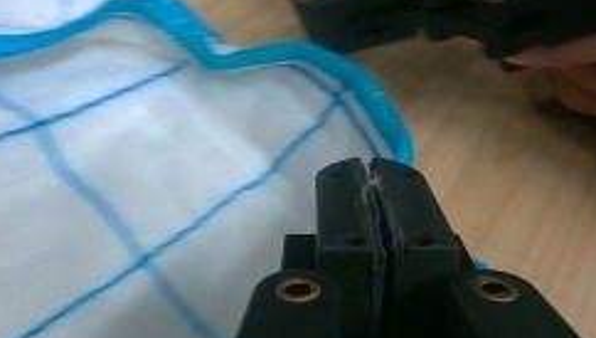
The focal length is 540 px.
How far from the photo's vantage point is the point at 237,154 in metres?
0.170

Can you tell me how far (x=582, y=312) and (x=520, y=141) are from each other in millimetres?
75

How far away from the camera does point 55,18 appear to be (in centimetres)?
15.9

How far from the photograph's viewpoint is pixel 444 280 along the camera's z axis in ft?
0.257

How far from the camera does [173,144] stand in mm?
164

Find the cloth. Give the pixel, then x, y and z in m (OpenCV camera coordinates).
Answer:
[43,173], at (-0.064, 0.001, 0.137)

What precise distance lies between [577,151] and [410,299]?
0.194m

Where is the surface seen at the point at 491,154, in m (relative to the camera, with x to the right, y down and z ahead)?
(0.079, -0.006, 0.215)

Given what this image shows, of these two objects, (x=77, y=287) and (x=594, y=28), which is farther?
(x=594, y=28)

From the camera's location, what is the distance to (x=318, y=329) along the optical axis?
0.064 m

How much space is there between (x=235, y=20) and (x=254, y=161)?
67 mm

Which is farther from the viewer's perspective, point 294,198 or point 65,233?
point 294,198

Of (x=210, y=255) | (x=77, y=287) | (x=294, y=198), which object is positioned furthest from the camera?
(x=294, y=198)

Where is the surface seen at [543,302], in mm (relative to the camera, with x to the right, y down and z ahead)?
(32, 17, 68)

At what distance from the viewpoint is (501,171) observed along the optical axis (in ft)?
0.694

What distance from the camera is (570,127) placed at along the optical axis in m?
0.245

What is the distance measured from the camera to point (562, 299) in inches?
7.26

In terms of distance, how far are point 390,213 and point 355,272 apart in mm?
14
